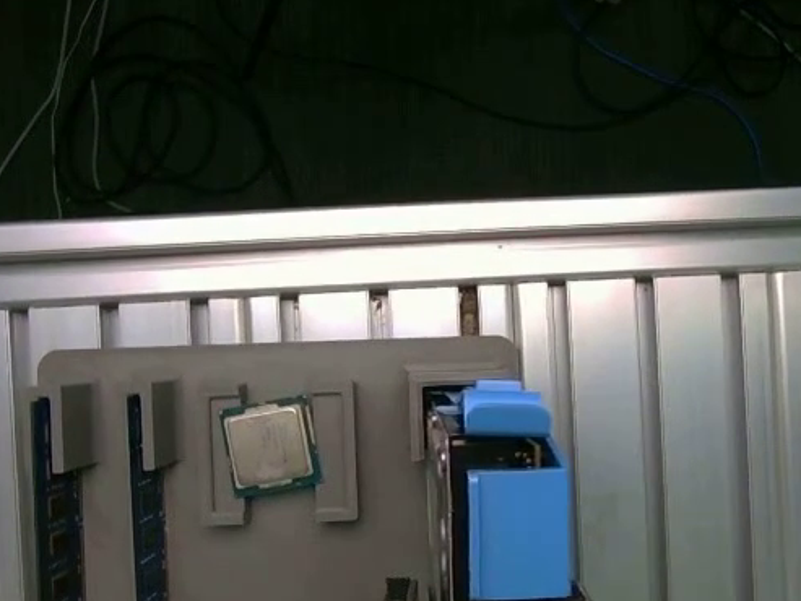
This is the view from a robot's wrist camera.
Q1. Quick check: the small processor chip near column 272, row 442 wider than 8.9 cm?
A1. No.

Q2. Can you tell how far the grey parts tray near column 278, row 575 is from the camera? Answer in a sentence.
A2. The grey parts tray near column 278, row 575 has a depth from the camera of 27.6 cm.

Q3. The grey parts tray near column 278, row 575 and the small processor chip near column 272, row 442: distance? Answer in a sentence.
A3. The 3D distance between the grey parts tray near column 278, row 575 and the small processor chip near column 272, row 442 comes to 6.1 cm.

